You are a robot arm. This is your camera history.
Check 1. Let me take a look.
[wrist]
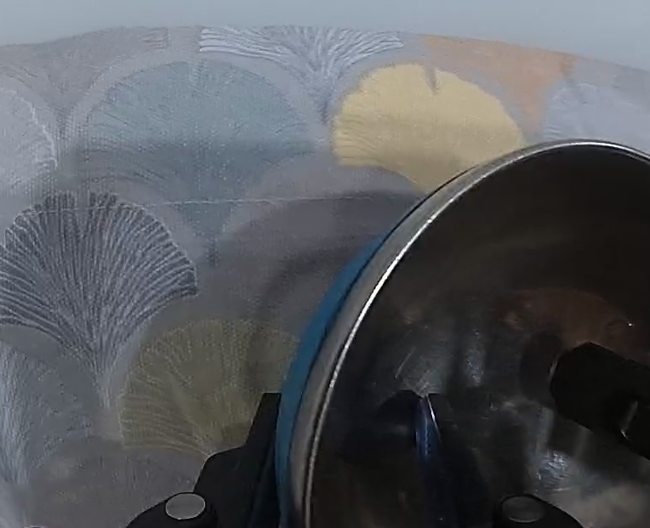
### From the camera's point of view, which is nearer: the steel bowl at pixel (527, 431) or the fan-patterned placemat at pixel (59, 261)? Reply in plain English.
The fan-patterned placemat is closer.

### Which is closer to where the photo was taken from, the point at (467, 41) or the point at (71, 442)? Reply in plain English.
The point at (71, 442) is closer to the camera.

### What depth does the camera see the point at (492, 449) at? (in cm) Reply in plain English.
Its depth is about 13.7 cm.

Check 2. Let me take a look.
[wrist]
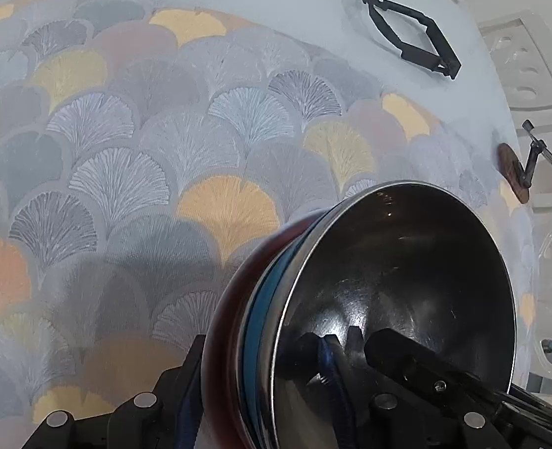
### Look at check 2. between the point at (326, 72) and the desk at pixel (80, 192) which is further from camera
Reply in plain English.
The point at (326, 72) is farther.

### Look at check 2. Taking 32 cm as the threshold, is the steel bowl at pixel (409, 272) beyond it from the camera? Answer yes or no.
No

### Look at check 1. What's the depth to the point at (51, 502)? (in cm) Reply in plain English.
Its depth is about 11.2 cm.

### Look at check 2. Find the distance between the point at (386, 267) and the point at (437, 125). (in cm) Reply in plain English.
Somewhere around 19.5 cm.

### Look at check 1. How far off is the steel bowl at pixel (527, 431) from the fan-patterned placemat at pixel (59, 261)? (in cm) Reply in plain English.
Roughly 13.5 cm.

